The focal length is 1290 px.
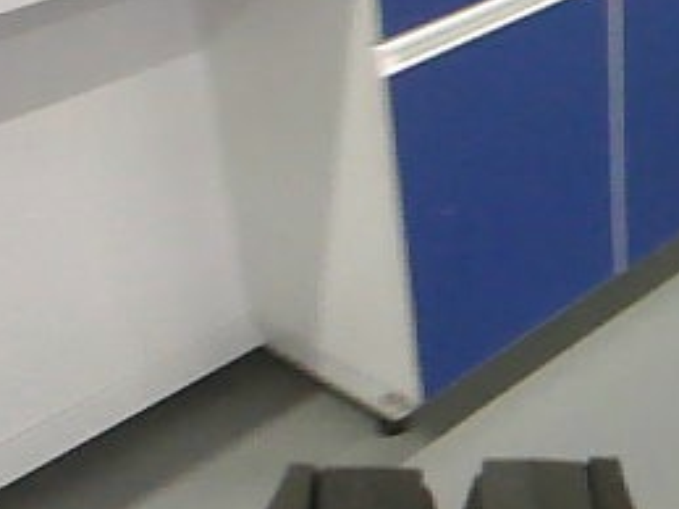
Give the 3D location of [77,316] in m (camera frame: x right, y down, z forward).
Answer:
(-0.323, 0.076, 1.641)

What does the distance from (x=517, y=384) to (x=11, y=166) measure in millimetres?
695

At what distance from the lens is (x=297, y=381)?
71.29 inches

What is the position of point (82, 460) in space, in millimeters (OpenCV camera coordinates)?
(-329, 266, 1717)

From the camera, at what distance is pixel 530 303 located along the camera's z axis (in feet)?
5.422

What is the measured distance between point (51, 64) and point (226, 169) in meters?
0.287

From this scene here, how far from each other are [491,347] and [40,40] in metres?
0.652

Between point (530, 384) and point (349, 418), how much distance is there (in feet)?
0.798

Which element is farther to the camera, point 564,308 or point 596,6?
point 564,308

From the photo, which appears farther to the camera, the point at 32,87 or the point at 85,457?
the point at 85,457

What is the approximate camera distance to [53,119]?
153.9 centimetres

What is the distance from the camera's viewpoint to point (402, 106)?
1403 millimetres

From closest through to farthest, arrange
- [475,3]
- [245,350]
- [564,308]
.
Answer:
[475,3], [564,308], [245,350]

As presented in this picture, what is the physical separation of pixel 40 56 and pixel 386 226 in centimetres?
43.8

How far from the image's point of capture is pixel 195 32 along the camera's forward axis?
5.332 feet

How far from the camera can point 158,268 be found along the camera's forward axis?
1700 millimetres

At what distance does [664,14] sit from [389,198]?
49.1 centimetres

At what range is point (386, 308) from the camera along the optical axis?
154.9 cm

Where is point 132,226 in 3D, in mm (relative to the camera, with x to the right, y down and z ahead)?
(-259, -35, 1654)

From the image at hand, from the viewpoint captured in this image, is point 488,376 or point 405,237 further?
point 488,376

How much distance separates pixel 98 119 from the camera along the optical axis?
5.168 feet

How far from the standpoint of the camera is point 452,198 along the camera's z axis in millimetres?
1496

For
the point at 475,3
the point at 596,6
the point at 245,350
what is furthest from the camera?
the point at 245,350
